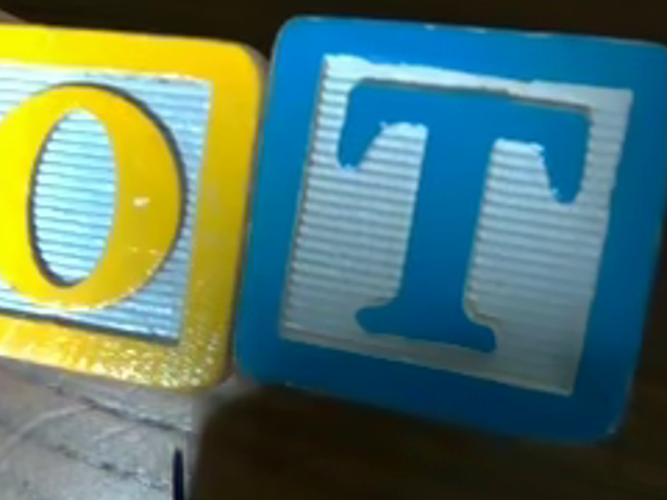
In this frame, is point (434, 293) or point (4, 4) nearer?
point (434, 293)

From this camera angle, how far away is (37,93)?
0.077 m

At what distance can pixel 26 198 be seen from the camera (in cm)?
7.7

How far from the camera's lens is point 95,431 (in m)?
0.109

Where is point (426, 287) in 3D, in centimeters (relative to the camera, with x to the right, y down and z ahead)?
(0.7, 0.3, 7.4)

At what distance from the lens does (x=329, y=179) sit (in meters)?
0.075

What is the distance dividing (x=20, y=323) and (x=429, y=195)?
0.121 feet

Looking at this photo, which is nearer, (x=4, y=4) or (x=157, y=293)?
(x=157, y=293)

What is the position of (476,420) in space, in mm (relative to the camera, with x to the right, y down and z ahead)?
(11, 13, 74)

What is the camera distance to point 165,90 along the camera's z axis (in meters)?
0.076

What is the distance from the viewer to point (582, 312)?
0.239ft

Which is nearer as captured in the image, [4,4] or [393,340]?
[393,340]

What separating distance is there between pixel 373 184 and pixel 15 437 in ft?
0.209

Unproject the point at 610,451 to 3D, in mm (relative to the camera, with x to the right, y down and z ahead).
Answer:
(28, 21, 103)

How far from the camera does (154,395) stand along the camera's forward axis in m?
0.108

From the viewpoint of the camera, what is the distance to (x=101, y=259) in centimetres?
7.7

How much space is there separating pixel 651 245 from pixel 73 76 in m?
0.048

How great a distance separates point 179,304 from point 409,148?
0.023m

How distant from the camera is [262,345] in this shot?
2.97 inches
